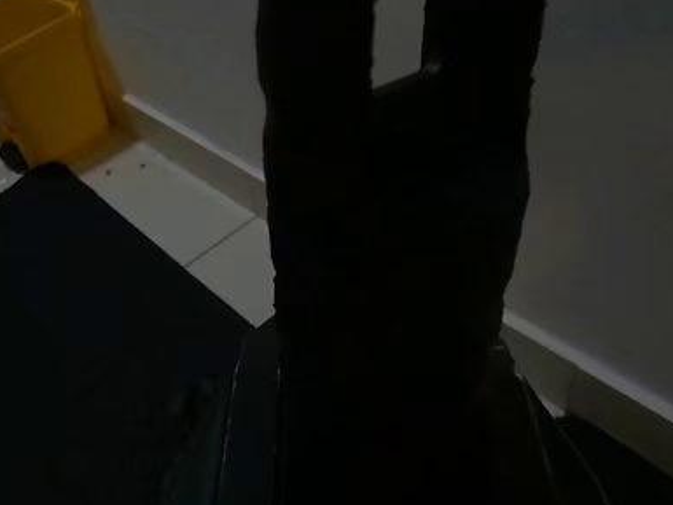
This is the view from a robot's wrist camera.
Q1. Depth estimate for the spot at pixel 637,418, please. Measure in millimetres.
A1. About 732 mm.

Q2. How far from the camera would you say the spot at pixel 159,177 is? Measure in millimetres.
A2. The depth is 1172 mm.

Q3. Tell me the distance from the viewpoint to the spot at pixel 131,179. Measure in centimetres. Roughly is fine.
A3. Estimated at 118 cm.

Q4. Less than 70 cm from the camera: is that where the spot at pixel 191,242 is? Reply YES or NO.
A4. NO.

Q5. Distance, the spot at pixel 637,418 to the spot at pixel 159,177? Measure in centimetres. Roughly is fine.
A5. 80 cm

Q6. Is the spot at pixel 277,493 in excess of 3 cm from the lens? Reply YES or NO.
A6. YES.

